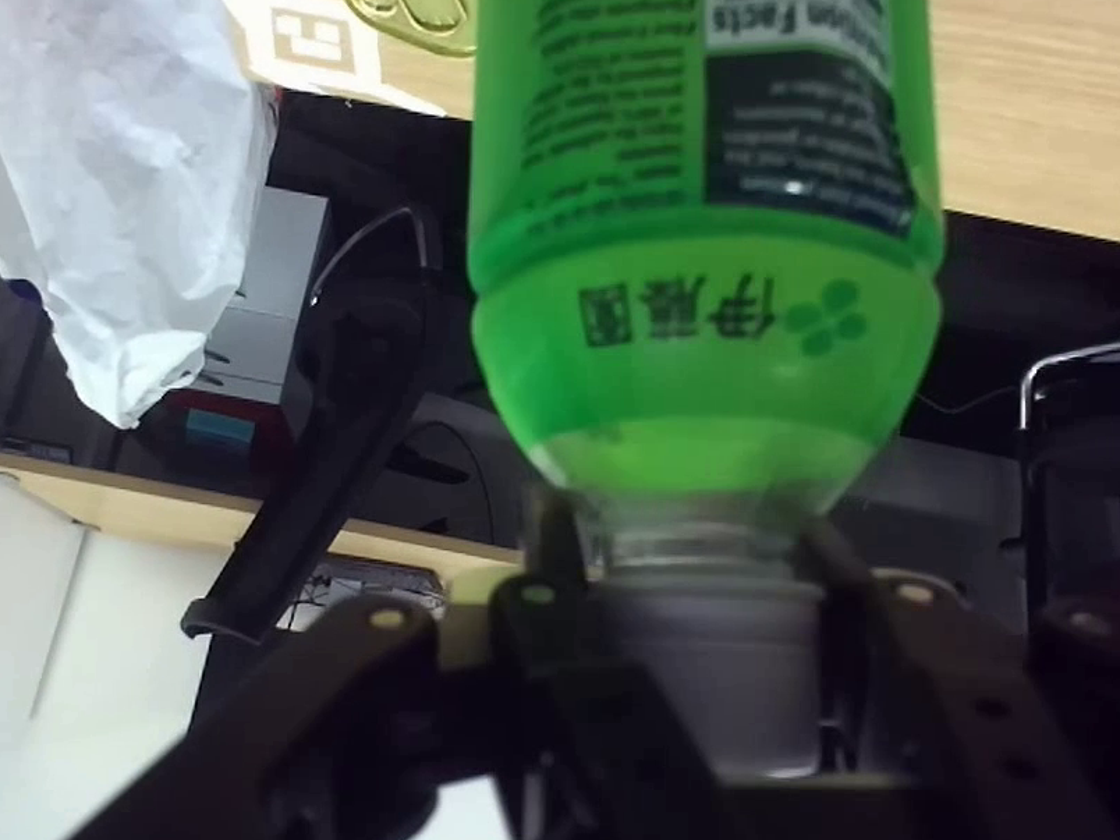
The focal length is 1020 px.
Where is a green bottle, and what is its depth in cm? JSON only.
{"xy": [706, 229], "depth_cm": 13.3}
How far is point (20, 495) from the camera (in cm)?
209.5
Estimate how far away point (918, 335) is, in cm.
14.2
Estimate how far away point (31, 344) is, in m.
2.313
